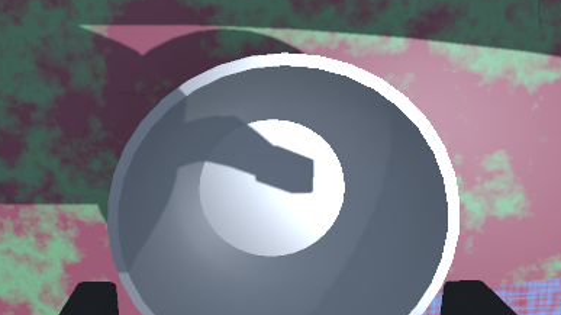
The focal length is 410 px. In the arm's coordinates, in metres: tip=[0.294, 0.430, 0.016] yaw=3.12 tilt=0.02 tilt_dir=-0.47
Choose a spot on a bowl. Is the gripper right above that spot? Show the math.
Bowl: at (283, 215)
Spot straight below the gripper: (262, 202)
Gap right in the picture ≈ 0.008 m
Gap up in the picture ≈ -0.005 m
Picture right, in the arm's axes = (cos(yaw), sin(yaw)) = (cos(3.12), sin(3.12)) = (-1.000, 0.022)
Picture up, in the arm's axes = (-sin(yaw), cos(yaw)) = (-0.022, -1.000)
Move = gap right × picture right + gap up × picture up = 0.008 × (-1.000, 0.022) + (-0.005) × (-0.022, -1.000) = (-0.008, 0.005) m
New position = tip + move = (0.294, 0.430) + (-0.008, 0.005) = (0.286, 0.435) m
Distance to move = √((-0.008)² + 0.005²) = 0.009 m
Lined up (within 0.02 m)? 0.009 < 0.02, so yes
